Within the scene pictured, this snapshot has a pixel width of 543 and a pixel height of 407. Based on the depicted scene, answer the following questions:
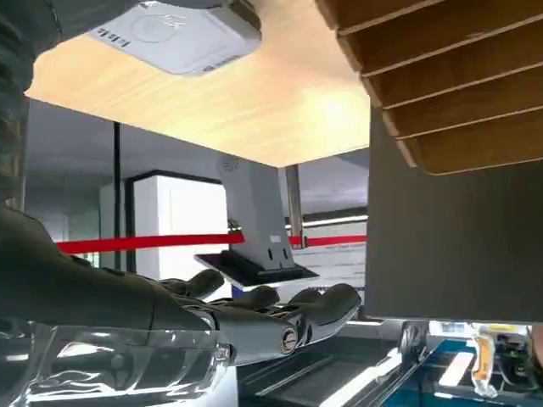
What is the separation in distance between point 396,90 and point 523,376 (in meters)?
2.259

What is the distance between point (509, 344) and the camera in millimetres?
1872

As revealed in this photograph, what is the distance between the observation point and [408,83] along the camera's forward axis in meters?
0.186

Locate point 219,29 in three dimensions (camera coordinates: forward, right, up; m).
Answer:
(0.251, -0.036, 0.120)

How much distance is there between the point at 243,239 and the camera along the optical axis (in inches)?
61.20

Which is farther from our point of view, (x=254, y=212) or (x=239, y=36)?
(x=254, y=212)

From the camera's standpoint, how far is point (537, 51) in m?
0.157

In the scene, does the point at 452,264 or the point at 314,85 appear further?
the point at 314,85

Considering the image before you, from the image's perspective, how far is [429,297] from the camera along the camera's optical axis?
293 mm

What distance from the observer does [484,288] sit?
275 millimetres

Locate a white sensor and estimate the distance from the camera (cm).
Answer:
[176, 35], 25.4 cm

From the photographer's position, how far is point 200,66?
0.986 feet

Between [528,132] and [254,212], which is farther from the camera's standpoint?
[254,212]

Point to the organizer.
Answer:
(485,76)

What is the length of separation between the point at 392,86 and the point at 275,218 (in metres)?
1.419

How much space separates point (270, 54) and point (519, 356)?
85.79 inches

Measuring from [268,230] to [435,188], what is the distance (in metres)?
1.235

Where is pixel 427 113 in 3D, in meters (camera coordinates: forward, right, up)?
(0.202, 0.085, 0.050)

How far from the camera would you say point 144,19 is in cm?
23.4
